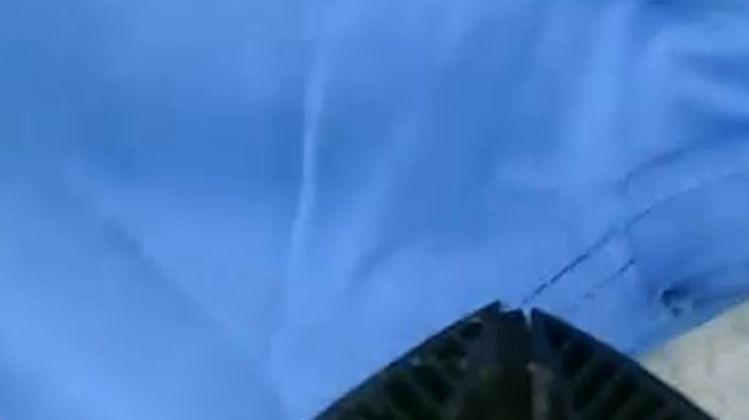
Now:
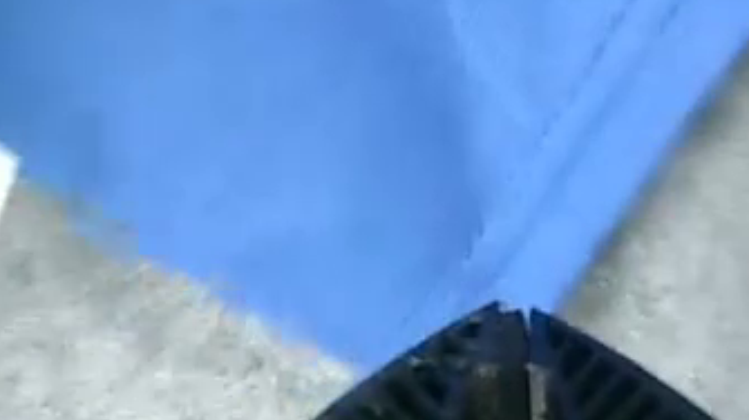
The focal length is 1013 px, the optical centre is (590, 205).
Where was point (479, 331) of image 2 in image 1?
on the gripper
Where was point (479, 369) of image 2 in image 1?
on the gripper
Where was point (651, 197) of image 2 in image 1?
hidden
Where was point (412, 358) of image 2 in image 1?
on the gripper
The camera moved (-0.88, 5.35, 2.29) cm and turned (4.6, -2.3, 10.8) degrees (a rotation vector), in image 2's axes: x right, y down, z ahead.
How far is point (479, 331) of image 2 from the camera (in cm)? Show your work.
Same point in image 1: it moves with the camera, so can't triangulate
Estimated depth ≈ 12.9 cm
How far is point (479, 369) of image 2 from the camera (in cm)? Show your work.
Same point in image 1: it moves with the camera, so can't triangulate
Estimated depth ≈ 12.0 cm
